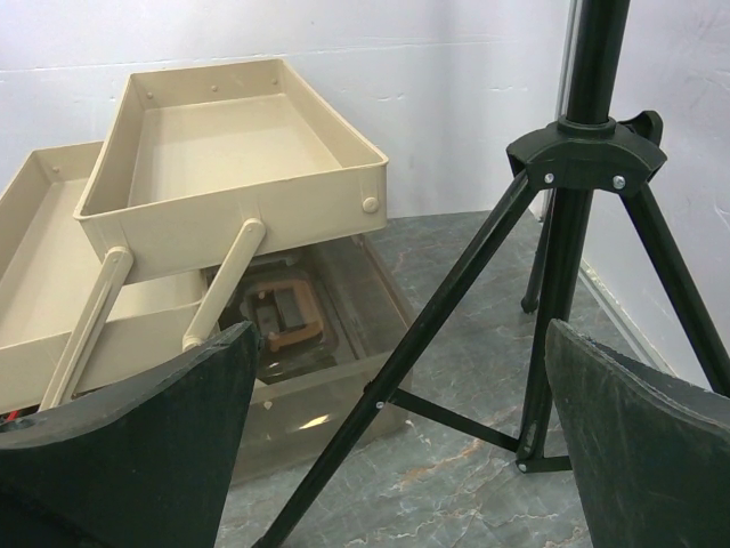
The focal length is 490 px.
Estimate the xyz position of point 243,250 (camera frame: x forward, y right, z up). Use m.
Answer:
(0.286, -0.068, 0.013)

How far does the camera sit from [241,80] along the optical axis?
0.588 meters

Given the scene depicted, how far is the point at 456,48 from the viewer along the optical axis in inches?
24.25

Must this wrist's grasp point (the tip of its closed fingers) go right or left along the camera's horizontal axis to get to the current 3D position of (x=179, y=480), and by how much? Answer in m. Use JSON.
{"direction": "left", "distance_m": 0.048}

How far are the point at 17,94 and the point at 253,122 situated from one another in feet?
1.059

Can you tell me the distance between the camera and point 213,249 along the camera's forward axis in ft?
0.932

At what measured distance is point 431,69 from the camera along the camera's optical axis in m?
0.628

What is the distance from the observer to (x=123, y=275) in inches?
10.67

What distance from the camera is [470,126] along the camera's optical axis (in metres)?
0.669

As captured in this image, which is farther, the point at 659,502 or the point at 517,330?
the point at 517,330

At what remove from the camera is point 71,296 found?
39.2 centimetres

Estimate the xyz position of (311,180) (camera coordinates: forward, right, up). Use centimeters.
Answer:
(28.1, -2.9, 5.2)

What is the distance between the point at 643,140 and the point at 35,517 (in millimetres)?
241

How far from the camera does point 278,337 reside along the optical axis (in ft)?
1.710

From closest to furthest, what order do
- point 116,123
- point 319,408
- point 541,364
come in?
1. point 541,364
2. point 319,408
3. point 116,123

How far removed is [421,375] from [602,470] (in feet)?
1.193

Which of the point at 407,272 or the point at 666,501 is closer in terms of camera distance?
the point at 666,501

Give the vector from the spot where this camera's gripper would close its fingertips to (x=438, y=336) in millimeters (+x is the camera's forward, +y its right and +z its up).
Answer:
(357, 66, -46)

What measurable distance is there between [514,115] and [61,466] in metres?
0.688

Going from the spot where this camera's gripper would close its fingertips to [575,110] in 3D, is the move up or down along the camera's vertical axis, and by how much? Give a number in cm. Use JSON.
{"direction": "up", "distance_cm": 9.1}

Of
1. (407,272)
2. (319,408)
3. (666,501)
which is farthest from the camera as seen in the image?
(407,272)

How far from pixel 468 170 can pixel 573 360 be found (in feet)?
2.015

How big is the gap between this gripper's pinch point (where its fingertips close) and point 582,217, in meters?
0.141

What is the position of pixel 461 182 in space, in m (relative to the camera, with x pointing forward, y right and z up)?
(0.712, 0.142, 0.134)

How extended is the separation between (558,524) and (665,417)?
311 millimetres

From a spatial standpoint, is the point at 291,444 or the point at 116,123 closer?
the point at 291,444

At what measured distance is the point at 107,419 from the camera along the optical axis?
8.1 centimetres
